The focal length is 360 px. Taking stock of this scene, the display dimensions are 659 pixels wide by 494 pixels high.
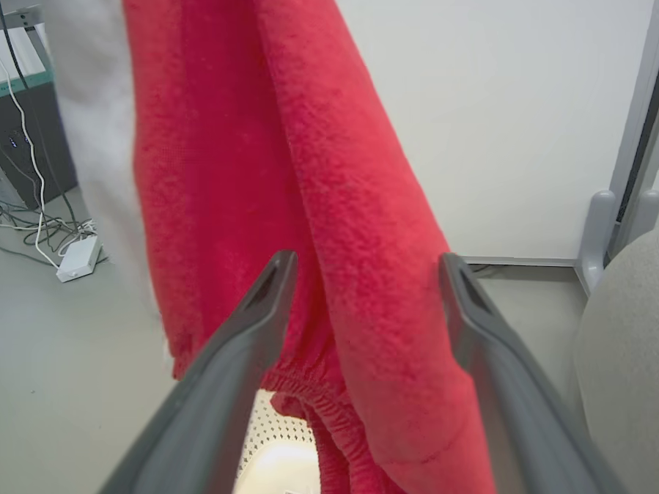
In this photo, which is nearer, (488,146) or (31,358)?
(488,146)

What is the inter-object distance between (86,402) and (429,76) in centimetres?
90.0

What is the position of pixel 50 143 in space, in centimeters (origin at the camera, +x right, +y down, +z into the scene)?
(-123.9, -46.3, 169.0)

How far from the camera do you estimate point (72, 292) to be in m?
1.089

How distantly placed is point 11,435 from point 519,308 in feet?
3.417

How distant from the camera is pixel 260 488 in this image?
0.535 meters

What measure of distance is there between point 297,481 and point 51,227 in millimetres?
1444

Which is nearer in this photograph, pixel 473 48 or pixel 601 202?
pixel 473 48

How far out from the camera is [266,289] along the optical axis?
0.093m

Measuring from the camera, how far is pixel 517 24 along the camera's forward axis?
510mm

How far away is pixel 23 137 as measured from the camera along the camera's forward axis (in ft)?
5.034

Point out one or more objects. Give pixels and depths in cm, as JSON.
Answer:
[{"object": "basket", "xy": [263, 437], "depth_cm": 56.8}]

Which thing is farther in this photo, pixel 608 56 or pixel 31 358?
pixel 31 358

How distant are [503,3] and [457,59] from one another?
3.96 inches

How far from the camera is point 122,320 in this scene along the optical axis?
93.9 cm

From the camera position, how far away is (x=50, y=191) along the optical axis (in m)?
1.696

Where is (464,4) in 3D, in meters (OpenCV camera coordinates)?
(0.205, -0.373, 0.519)

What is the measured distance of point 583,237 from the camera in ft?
2.212
